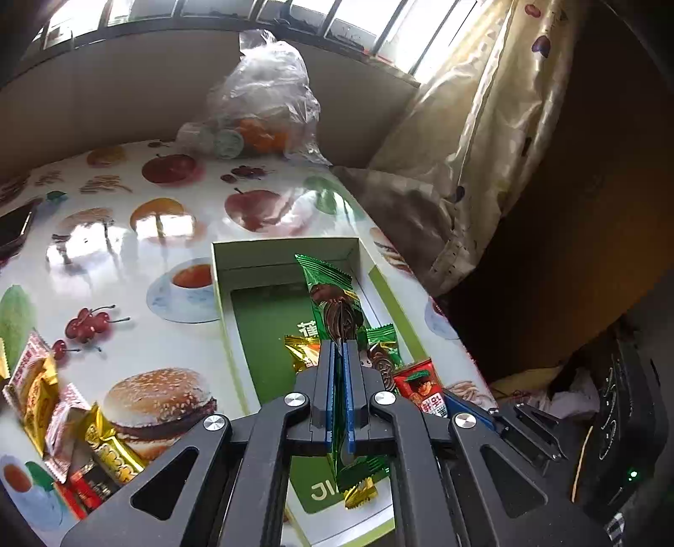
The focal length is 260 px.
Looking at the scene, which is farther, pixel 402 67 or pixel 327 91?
pixel 402 67

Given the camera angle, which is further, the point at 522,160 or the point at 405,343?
the point at 522,160

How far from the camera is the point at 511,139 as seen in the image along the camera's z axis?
1.370ft

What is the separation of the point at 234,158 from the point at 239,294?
249mm

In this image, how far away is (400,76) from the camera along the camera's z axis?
472 mm

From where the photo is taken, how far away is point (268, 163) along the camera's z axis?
0.364 m

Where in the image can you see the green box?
[219, 290]

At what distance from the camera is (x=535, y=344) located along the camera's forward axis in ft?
2.204

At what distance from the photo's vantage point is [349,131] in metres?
0.546

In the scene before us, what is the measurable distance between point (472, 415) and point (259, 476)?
0.064 meters

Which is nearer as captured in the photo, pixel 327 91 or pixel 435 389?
pixel 435 389

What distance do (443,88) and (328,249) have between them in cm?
56.3

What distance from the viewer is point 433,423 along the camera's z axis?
2.74 inches

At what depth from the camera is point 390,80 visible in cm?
47.2

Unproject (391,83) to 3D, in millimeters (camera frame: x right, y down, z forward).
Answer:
(138, -484, 480)

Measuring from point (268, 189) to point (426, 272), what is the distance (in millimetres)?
414

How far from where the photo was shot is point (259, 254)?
22.2cm

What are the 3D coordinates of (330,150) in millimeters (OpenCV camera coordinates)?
(-11, -316, 565)
